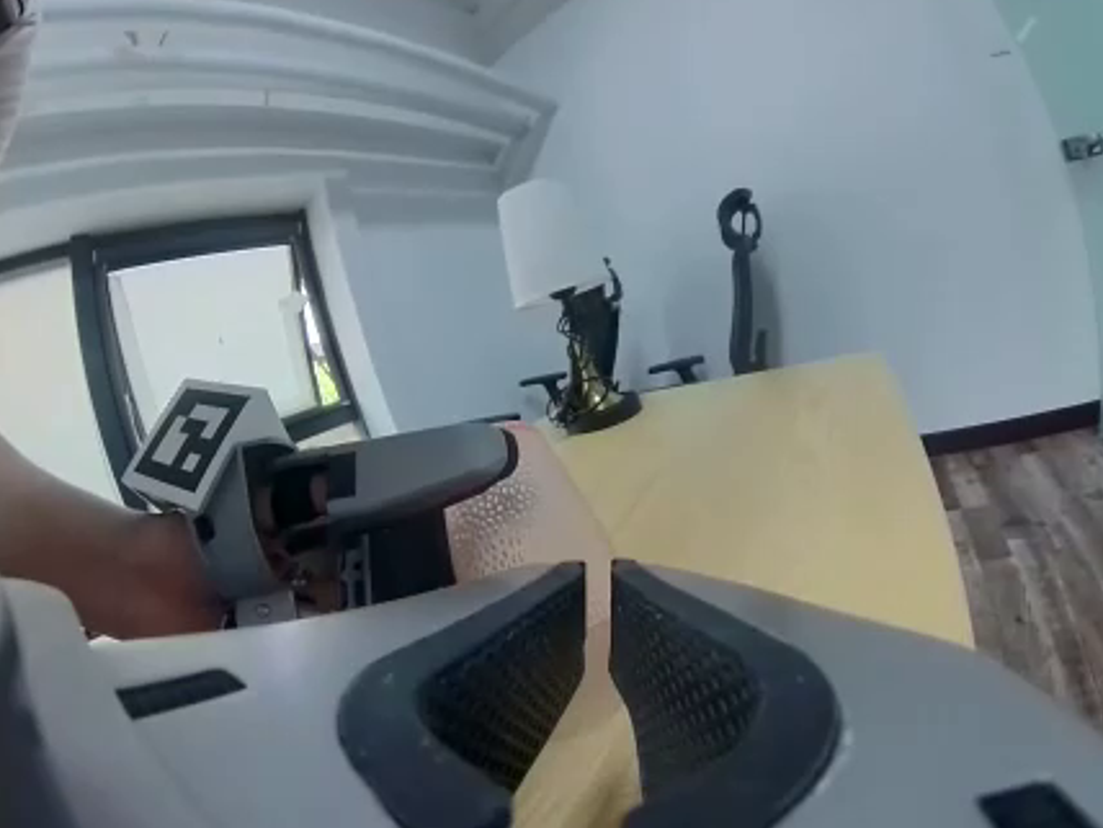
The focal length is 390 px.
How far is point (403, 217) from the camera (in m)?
1.568
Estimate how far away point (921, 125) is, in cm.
94.8
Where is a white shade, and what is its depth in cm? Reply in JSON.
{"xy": [550, 256], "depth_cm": 52.7}
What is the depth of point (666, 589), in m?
0.087
